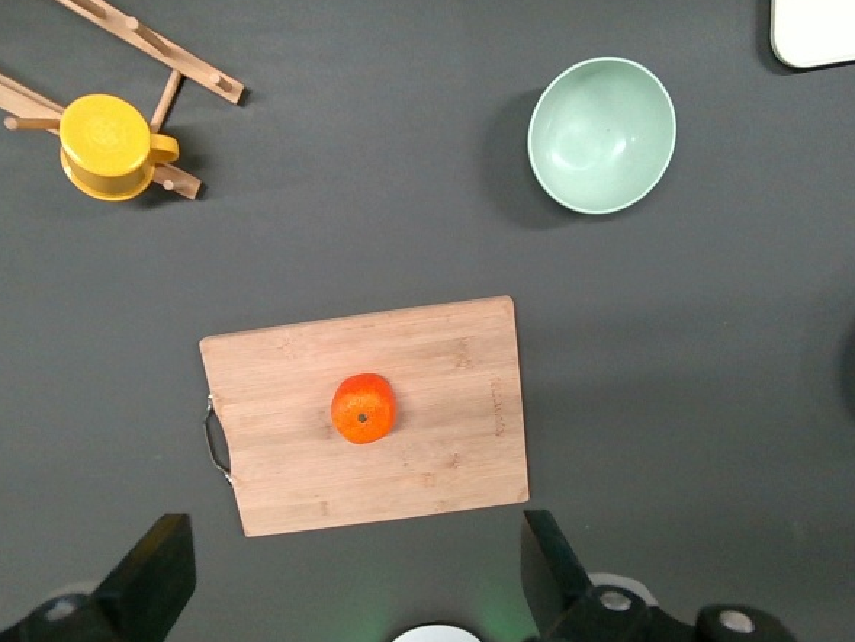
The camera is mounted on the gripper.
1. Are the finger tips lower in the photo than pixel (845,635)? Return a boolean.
False
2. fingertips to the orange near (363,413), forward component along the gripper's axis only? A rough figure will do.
About 15 inches
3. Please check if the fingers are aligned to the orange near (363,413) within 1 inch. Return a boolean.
False
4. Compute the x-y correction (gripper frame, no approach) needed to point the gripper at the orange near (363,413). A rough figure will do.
1 inch left, 2 inches down
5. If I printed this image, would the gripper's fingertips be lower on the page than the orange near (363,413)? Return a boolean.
True
